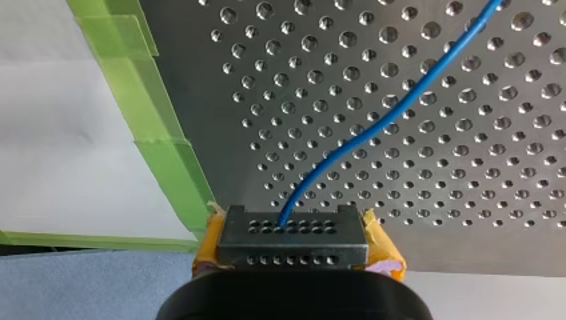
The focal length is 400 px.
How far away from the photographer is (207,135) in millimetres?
279

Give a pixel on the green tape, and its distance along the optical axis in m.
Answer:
(160, 152), 0.301 m

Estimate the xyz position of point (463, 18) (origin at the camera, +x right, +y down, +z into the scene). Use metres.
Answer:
(0.085, -0.073, 0.192)

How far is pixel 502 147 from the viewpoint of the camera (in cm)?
24.3

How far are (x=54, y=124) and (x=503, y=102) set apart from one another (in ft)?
1.000

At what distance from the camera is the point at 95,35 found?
237 mm

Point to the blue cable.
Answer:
(409, 98)

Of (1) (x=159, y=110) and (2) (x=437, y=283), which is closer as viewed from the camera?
(1) (x=159, y=110)

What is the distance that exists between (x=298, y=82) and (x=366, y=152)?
68mm

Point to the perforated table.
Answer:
[469, 200]

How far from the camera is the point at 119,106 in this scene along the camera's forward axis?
27.4 centimetres

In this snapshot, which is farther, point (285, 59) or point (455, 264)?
point (455, 264)

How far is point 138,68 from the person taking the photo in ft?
0.815

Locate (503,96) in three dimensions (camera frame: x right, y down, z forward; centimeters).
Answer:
(11.9, -4.1, 21.9)

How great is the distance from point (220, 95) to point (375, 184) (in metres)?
0.125

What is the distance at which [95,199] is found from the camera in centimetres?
36.7

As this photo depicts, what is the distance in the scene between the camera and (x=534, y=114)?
8.72 inches

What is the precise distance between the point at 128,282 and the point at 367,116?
34.7 cm

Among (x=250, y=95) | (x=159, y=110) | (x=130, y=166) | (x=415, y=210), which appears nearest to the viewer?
(x=250, y=95)

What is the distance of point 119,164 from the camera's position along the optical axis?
0.323 metres
